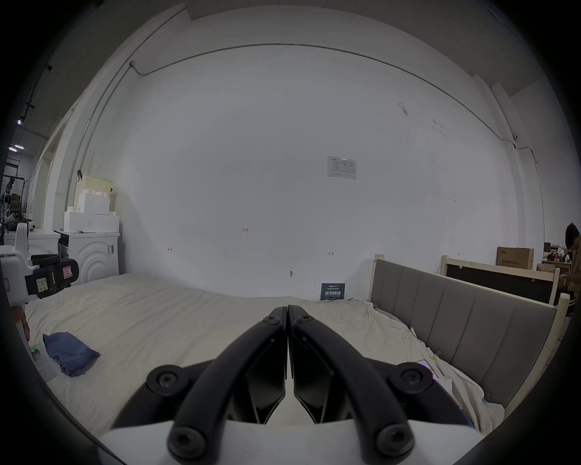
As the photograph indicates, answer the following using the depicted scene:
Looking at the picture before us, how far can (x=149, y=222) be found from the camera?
116.1cm

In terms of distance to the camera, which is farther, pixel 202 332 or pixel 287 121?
pixel 287 121

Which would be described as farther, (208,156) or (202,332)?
(208,156)

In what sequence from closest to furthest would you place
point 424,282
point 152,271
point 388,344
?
point 388,344 → point 424,282 → point 152,271

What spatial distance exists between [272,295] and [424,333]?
3.142 ft

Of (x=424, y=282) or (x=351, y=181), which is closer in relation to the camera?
(x=424, y=282)

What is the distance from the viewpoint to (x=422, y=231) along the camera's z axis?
3.917 feet

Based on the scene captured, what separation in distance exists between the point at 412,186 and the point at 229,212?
150.1cm

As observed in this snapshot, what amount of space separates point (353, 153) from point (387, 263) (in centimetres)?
85.6

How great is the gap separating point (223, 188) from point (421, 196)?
1.63 metres

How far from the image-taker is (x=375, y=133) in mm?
1201

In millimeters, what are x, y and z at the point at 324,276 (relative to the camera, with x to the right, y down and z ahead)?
(241, 310, 1176)

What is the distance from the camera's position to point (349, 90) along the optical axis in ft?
3.94

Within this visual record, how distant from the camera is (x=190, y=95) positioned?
3.864 feet

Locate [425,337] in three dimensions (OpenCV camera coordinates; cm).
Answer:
(54.9, 42.6, 47.4)

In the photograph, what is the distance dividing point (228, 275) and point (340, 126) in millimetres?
1447

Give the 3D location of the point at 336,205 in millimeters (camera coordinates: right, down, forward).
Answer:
(328, -196, 1185)

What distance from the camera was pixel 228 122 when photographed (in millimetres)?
1179

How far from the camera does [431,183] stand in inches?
47.34

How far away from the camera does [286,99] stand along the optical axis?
118.9 cm

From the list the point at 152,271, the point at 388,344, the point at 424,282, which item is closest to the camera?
the point at 388,344

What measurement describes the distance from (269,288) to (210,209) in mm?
712

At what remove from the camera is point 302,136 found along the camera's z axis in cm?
118.8
